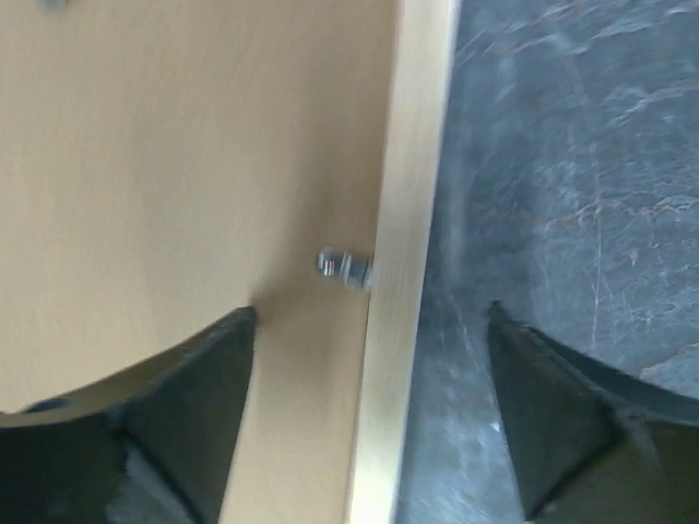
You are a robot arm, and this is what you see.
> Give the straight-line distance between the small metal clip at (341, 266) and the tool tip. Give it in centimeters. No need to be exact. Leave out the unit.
2
